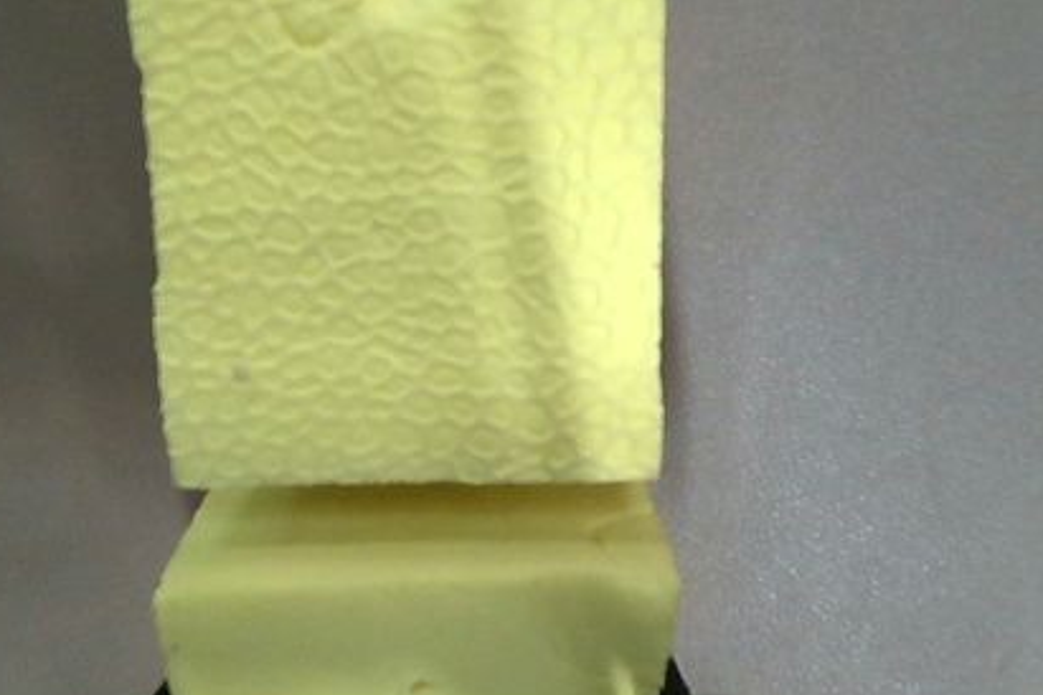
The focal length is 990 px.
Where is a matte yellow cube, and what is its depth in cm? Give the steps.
Position in the image: (412, 670)
Edge pixels: (171, 684), (658, 684)
Size in the image = 658 − 171 = 487 px
True size ≈ 5.7 cm
Depth = focal length × true size ÷ size in the image = 990 × 5.7 ÷ 487 = 11.6 cm
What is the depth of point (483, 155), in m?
0.11
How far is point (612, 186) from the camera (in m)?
0.11
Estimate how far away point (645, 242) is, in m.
0.11
